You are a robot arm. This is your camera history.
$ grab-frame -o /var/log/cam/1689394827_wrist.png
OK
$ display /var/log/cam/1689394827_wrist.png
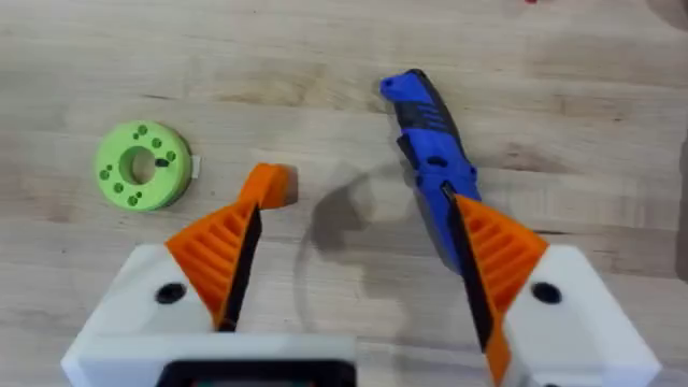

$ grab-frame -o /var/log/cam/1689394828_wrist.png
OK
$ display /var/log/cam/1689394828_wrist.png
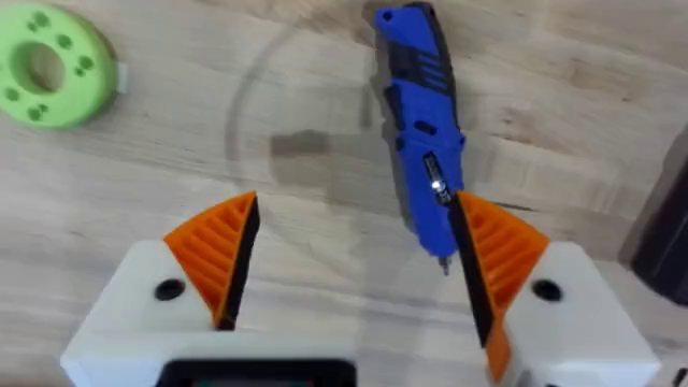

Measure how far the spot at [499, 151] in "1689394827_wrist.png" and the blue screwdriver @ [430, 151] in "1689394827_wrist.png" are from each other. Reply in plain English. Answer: I'd say 8.2 centimeters.
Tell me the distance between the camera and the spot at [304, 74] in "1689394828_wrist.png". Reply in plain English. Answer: 31.6 centimeters from the camera.
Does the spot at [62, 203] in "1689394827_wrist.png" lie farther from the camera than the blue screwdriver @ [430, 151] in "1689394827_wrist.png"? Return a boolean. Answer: true
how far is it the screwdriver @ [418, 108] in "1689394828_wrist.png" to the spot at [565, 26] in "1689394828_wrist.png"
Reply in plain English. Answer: About 14.5 centimeters apart.
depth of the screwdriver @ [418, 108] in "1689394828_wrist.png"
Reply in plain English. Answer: Somewhere near 29.3 centimeters.
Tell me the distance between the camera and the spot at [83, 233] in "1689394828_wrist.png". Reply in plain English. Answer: I'd say 34.5 centimeters.
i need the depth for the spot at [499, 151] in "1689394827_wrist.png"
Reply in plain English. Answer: The camera is 38.5 centimeters from the spot at [499, 151] in "1689394827_wrist.png".
